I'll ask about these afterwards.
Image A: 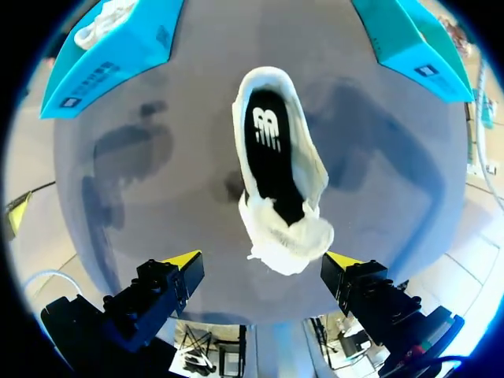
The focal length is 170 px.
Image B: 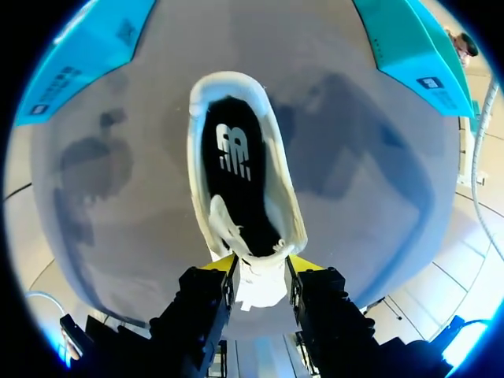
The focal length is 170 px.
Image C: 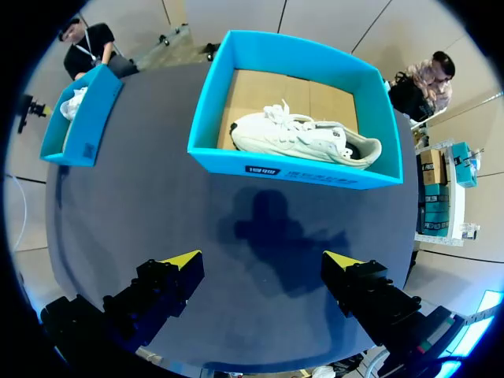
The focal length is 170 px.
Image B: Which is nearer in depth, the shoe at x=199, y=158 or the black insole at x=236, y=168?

That's the shoe.

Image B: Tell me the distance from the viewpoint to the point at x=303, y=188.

Somewhere near 22.2 cm.

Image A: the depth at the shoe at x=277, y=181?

About 21.9 cm.

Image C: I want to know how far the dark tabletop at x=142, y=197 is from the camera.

About 31.6 cm.

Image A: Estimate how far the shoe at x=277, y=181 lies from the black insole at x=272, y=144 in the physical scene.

Around 4.8 cm.

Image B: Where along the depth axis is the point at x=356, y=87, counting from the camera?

Roughly 19.0 cm.

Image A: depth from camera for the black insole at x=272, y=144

Its depth is about 20.3 cm.

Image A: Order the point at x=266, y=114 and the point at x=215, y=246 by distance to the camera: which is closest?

Looks like the point at x=266, y=114.

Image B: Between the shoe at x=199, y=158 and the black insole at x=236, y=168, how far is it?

5.3 cm

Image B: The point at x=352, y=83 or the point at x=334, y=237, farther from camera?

The point at x=334, y=237, by depth.

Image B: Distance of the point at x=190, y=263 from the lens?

The point at x=190, y=263 sits about 23.0 cm away.

